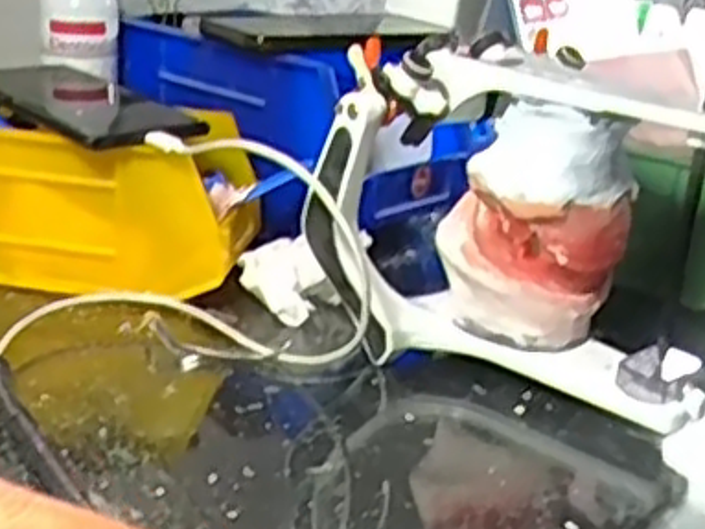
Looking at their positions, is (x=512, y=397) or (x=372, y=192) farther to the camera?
(x=372, y=192)

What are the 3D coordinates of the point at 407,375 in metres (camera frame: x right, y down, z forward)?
(0.027, 0.054, 0.534)

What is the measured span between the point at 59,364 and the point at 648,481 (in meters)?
0.275

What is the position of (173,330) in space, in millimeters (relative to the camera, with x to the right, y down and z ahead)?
(-92, 34, 561)

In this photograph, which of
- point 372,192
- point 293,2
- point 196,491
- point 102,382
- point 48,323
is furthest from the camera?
point 293,2

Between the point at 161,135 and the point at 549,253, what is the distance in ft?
0.661

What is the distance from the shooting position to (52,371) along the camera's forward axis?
50.6 centimetres

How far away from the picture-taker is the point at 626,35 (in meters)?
1.143

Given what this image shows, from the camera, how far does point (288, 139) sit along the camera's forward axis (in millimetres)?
670

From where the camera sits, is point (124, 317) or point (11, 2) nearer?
point (124, 317)

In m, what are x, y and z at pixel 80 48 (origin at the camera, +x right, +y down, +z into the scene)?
(-0.170, -0.135, 0.685)

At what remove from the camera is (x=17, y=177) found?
0.570 m

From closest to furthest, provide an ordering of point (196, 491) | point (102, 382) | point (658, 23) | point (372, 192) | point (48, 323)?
point (196, 491)
point (102, 382)
point (48, 323)
point (372, 192)
point (658, 23)

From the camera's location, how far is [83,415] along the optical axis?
0.468 meters

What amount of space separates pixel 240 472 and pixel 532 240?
170mm

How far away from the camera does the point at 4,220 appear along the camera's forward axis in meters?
0.581

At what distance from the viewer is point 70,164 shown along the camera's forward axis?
563mm

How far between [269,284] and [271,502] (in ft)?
0.611

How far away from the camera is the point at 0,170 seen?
1.872 feet

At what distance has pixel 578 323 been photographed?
0.511 m

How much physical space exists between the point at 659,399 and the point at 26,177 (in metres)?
0.334

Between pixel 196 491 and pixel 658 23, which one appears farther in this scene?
pixel 658 23

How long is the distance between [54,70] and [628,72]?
353 mm
